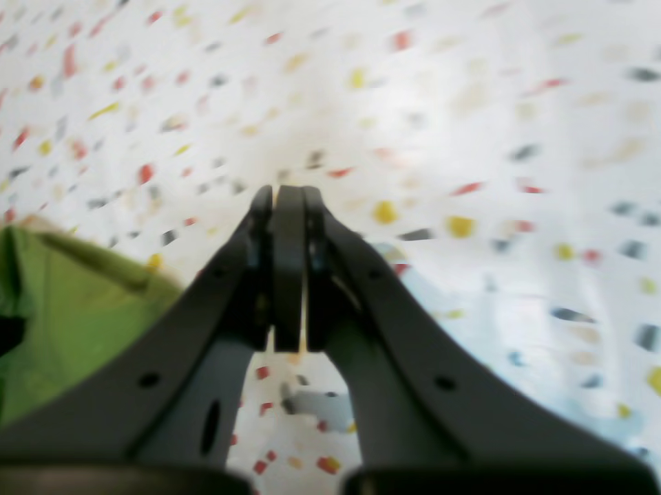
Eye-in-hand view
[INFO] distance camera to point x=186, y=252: 0.236 m
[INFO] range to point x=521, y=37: 0.176 m
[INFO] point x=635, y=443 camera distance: 0.179 m
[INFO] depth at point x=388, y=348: 0.066 m
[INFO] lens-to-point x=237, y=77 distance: 0.216 m
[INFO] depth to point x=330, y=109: 0.203 m
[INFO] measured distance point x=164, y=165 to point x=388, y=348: 0.218 m
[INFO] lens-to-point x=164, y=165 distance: 0.235 m
